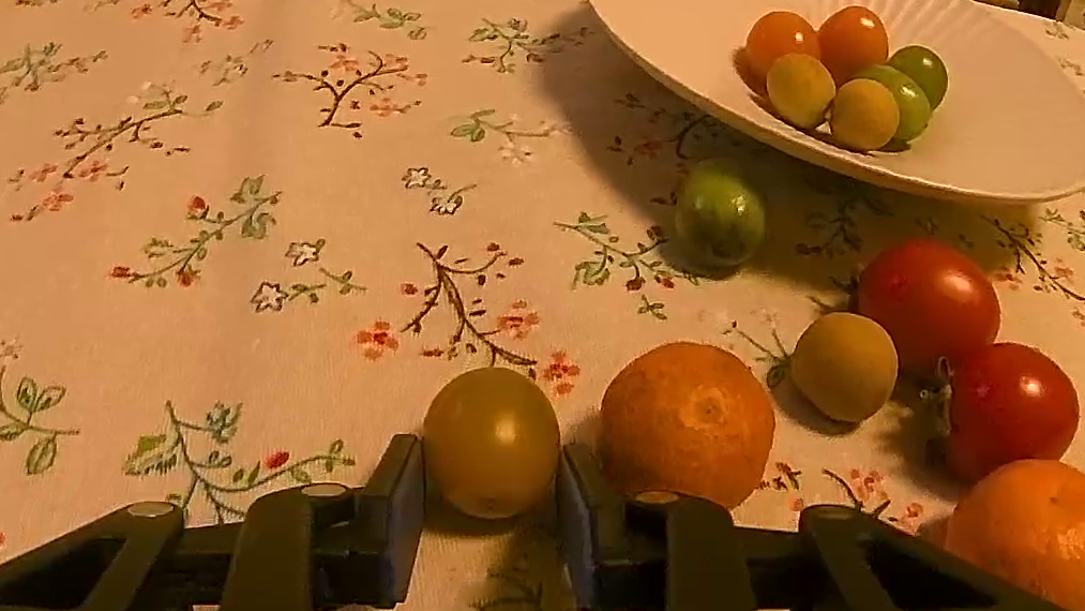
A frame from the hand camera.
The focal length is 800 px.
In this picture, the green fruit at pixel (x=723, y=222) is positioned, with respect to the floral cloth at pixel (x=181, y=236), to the right.
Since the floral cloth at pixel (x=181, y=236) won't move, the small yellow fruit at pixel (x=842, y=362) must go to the left in the image to meet it.
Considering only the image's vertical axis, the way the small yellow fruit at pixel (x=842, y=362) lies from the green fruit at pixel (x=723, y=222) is down.
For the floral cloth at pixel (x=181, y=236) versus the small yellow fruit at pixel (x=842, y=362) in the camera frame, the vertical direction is up.
